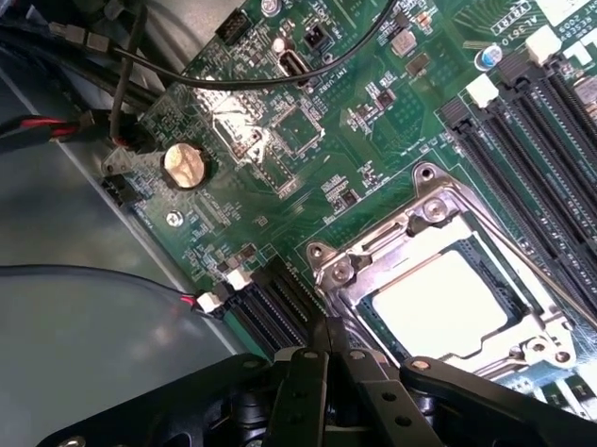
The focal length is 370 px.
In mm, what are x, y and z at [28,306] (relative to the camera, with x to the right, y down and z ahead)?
(-89, 28, 120)

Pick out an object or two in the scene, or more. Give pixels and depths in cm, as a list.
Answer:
- green motherboard (279,129): 15.3 cm
- cpu (440,306): 14.8 cm
- coin battery (185,166): 16.2 cm

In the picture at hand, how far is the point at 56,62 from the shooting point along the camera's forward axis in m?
0.169

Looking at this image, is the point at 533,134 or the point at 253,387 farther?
the point at 533,134

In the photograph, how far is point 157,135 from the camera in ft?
0.548

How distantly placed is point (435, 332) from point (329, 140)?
0.090m

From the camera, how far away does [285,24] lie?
0.142 metres

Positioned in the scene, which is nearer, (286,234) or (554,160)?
(554,160)

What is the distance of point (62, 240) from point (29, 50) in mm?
92

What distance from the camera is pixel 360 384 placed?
0.092 m

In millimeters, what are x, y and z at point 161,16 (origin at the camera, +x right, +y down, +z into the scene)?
(-61, -93, 166)

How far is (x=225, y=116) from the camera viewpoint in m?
0.157

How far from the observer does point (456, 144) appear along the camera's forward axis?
139 millimetres

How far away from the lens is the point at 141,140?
0.518ft

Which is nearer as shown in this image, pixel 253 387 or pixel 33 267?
pixel 253 387

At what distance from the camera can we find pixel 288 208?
6.37 inches

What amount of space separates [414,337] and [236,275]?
7.9 centimetres

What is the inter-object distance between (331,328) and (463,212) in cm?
6.6
